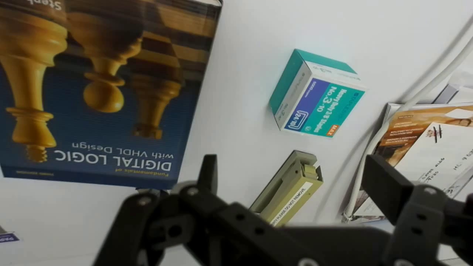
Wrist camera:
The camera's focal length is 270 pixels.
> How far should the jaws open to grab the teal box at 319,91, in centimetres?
8.5 cm.
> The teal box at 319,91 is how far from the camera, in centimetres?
26.8 cm.
